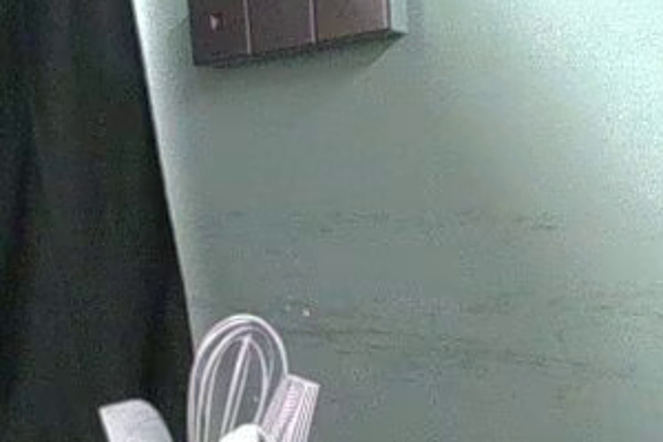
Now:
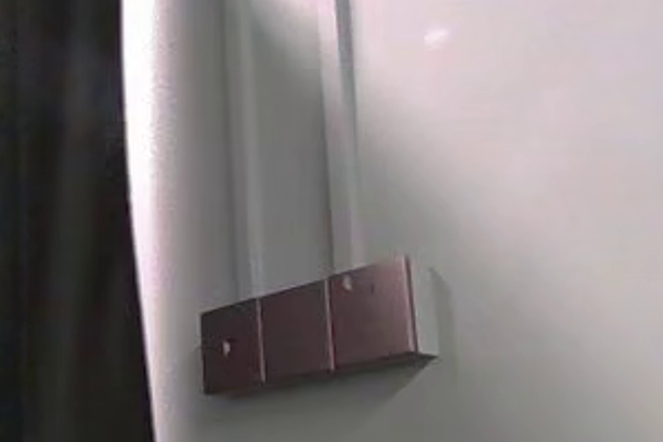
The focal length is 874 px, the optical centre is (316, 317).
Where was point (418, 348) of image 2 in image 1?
[391, 25]
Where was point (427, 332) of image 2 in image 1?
[399, 11]
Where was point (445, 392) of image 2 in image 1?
[413, 65]
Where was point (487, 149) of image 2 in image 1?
out of view
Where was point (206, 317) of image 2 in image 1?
out of view
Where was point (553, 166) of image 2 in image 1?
out of view
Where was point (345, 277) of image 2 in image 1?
out of view
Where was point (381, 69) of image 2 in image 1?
out of view
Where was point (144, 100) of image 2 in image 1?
out of view
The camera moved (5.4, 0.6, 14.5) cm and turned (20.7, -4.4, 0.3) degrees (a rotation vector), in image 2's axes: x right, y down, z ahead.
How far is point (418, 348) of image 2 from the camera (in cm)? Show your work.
In image 1: (391, 25)
Lens distortion: small
Corrected for the turn = (391, 25) rotated by (-20.7, 4.4, -0.3) degrees = (454, 349)
Parallax in x = 454 - 418 = 36 px
Pixels from centre = 454 - 316 = 138 px
Depth = (focal length · move right - pixels from centre · move ahead) / parallax = (874 · 5.4 - 138 · 14.5) / 36 = (4719.6 - 2001) / 36 = 2718.6 / 36 = 75.5 cm
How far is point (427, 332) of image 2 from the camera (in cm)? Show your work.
In image 1: (399, 11)
Lens distortion: small
Corrected for the turn = (399, 11) rotated by (-20.7, 4.4, -0.3) degrees = (461, 337)
Parallax in x = 461 - 427 = 34 px
Pixels from centre = 461 - 316 = 145 px
Depth = (focal length · move right - pixels from centre · move ahead) / parallax = (874 · 5.4 - 145 · 14.5) / 34 = (4719.6 - 2102.5) / 34 = 2617.1 / 34 = 77.0 cm
